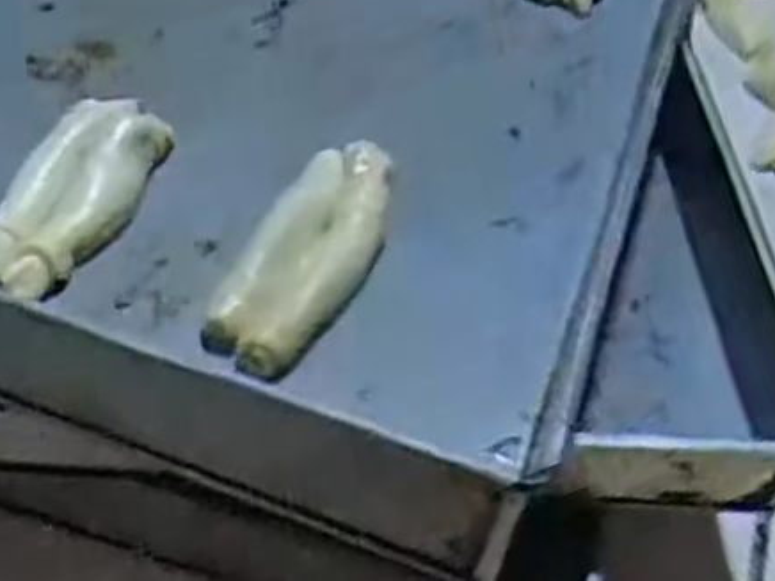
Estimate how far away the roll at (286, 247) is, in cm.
42.2
